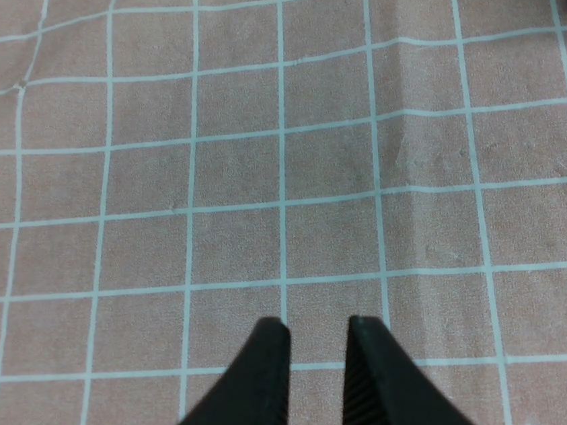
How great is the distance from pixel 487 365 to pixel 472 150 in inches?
3.91

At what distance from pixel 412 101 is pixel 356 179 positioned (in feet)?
0.158

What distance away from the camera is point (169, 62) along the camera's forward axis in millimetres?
338

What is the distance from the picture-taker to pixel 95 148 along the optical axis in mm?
331

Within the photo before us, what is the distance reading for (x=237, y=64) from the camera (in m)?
0.328

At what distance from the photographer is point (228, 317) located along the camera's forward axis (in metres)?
0.289

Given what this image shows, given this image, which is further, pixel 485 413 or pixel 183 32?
pixel 183 32

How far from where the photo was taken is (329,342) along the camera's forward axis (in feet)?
0.901

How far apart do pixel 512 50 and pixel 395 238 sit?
0.367 feet

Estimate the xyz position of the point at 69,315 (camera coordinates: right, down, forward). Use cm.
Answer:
(-10.6, 5.1, 30.6)

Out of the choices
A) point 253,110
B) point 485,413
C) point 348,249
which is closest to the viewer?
point 485,413

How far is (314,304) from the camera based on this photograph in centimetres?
28.1

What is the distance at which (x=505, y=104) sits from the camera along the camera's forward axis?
290mm

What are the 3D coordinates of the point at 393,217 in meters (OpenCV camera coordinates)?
(0.051, 0.002, 0.283)

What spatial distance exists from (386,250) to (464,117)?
0.251 feet

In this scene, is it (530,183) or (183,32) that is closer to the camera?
(530,183)

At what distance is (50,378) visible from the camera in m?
0.298

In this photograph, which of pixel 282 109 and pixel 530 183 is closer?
pixel 530 183

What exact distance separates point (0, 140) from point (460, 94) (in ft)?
0.813

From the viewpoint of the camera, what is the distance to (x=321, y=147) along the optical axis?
303 millimetres

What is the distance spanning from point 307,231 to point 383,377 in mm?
203

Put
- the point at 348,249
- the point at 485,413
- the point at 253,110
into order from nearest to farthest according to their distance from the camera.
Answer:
the point at 485,413, the point at 348,249, the point at 253,110

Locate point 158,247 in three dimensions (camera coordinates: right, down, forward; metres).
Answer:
(-0.063, 0.017, 0.307)
